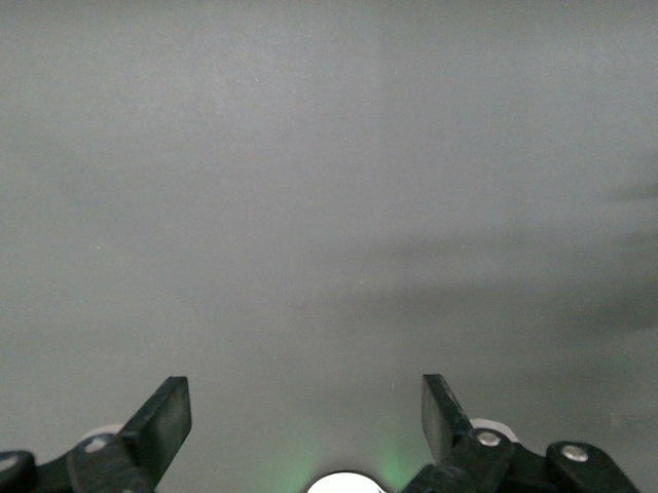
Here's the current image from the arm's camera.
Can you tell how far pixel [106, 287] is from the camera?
Estimated at 60.2 centimeters.
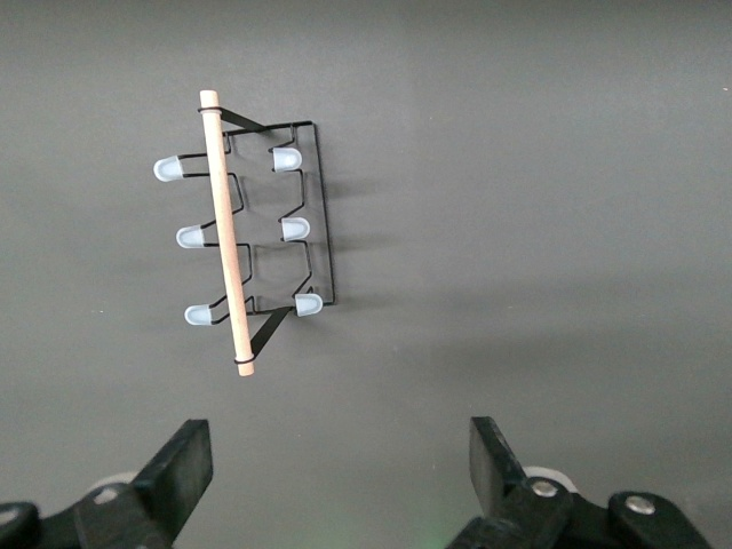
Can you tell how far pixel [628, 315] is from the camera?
Estimated at 57.3 centimeters.
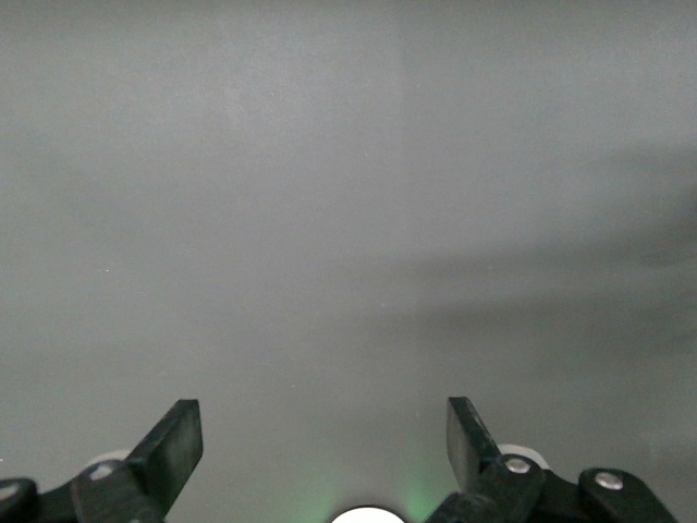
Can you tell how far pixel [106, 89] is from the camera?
Estimated at 53.2 centimeters.
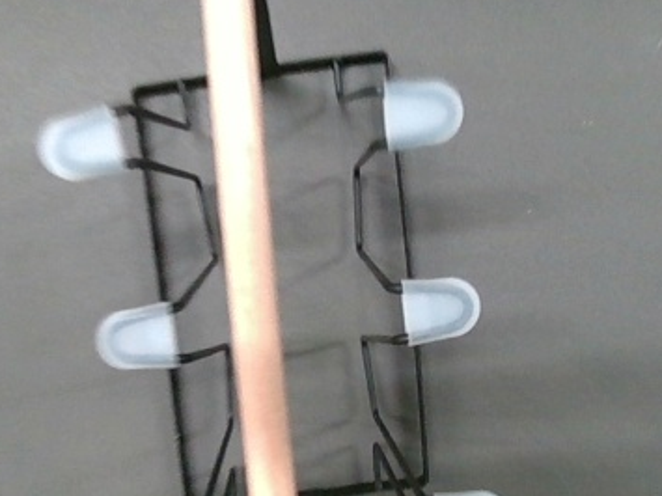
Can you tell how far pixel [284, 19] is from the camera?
Estimated at 38.1 centimeters.
